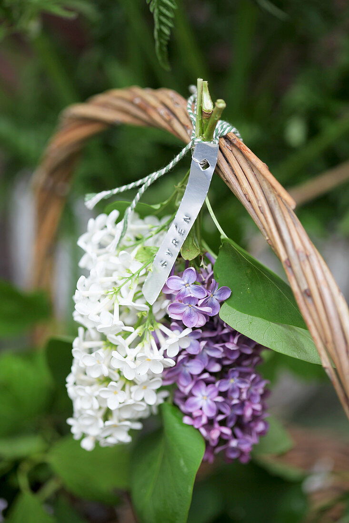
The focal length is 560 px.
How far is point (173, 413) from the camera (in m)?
0.25
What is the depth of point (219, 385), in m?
0.25
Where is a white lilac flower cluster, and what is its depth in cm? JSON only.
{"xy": [119, 331], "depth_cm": 23.4}
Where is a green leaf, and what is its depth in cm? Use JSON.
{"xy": [273, 334], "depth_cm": 22.8}
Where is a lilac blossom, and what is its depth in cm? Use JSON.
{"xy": [214, 370], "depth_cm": 24.3}
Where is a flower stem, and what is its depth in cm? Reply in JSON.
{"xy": [198, 109], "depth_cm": 22.8}
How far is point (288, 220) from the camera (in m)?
0.22
